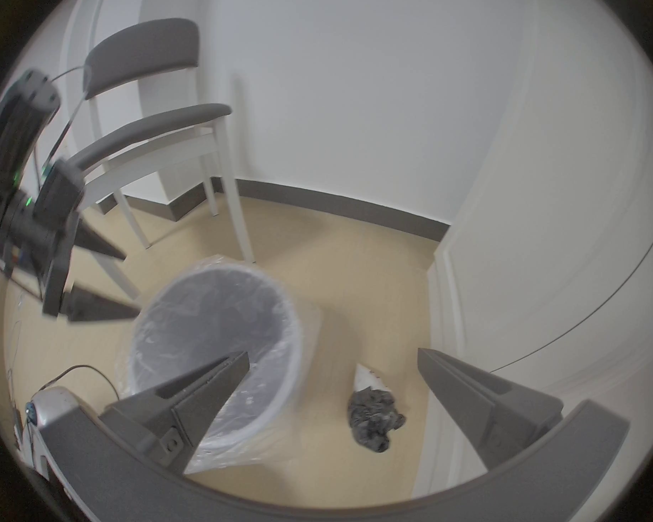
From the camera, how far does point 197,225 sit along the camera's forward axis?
0.690 m

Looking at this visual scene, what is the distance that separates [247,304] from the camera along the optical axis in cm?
26.0

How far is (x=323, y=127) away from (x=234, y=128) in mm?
394

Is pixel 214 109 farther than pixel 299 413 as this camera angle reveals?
No

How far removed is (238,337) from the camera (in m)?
0.292

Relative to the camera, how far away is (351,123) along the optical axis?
20.54 inches

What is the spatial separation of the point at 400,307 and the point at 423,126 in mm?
570

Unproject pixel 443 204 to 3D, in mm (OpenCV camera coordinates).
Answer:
(449, -217, 615)

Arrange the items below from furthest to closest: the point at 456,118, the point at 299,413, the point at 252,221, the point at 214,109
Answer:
the point at 252,221 > the point at 456,118 > the point at 299,413 > the point at 214,109

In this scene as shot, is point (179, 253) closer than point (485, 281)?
No

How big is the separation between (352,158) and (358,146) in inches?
1.83

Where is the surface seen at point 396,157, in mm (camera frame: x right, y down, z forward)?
(241, -358, 558)

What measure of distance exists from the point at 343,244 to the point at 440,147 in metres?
0.480

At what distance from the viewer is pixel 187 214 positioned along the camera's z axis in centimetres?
73.7

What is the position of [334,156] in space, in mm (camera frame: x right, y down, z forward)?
(27, -385, 623)

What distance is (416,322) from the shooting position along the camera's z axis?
0.473 metres

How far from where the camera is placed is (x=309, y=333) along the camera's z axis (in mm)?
436

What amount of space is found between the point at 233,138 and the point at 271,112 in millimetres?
229

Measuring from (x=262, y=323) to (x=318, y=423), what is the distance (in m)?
0.253

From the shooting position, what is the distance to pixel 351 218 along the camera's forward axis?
30.81 inches

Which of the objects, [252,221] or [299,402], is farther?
[252,221]

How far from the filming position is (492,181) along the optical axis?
27.6 centimetres

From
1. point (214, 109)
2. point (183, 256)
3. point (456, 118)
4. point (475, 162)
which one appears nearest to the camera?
point (214, 109)
